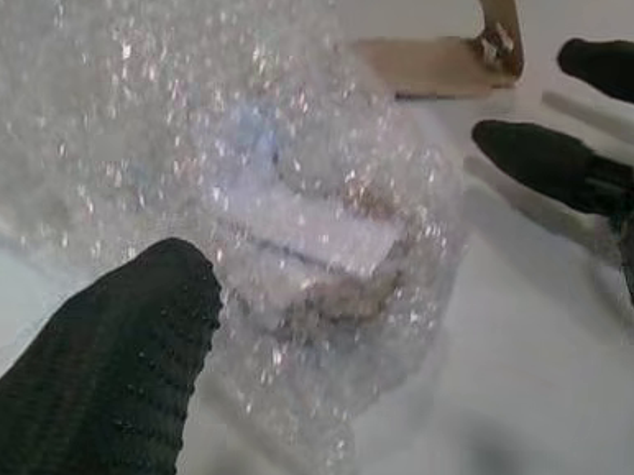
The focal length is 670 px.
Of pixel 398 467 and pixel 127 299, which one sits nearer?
pixel 127 299

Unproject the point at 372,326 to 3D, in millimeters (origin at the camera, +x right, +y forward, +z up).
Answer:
(18, 215, -28)

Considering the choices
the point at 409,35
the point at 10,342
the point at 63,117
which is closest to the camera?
the point at 10,342

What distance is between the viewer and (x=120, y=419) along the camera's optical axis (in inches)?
2.73

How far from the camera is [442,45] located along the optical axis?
0.368 m

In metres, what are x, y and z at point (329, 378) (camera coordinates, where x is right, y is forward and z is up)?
(0.004, 0.204, -0.043)

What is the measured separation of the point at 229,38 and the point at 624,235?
0.176 m

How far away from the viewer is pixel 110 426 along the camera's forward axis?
67 mm

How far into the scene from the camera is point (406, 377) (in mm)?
215

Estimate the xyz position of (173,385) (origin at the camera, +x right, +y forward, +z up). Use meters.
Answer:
(-0.017, 0.084, -0.018)

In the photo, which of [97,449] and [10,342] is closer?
[97,449]

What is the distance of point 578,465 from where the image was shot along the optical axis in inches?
7.74

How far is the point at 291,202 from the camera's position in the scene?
0.227 metres

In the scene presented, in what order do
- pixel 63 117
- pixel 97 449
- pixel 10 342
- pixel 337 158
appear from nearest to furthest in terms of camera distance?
pixel 97 449, pixel 10 342, pixel 63 117, pixel 337 158

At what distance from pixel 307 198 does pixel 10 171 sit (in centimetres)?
9.5

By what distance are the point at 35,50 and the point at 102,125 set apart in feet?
0.103

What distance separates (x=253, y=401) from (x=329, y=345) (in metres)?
0.028

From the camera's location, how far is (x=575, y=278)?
0.250 m

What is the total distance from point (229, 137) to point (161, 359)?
0.156 metres

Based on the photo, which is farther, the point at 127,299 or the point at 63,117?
the point at 63,117

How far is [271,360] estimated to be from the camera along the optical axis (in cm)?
19.9

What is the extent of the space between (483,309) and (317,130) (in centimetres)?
8.9

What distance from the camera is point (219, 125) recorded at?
8.93 inches
